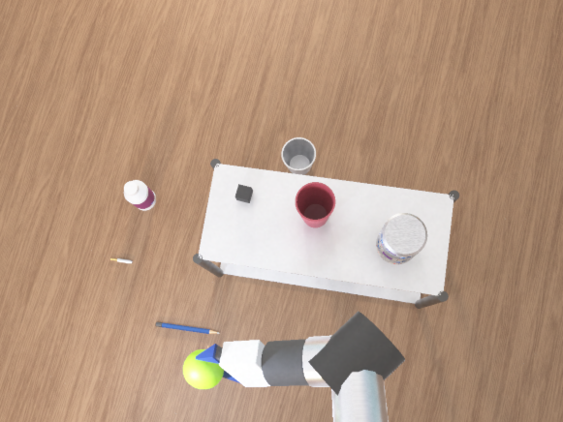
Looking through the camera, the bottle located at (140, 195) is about 1.28 m away.
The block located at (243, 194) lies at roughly 1.07 m from the camera.
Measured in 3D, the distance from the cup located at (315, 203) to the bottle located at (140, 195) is 0.43 m.
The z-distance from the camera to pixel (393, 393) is 1.24 m.
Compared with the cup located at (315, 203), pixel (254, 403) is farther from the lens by 0.17 m.
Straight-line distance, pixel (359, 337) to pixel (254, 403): 0.53 m.
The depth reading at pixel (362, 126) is 1.38 m.
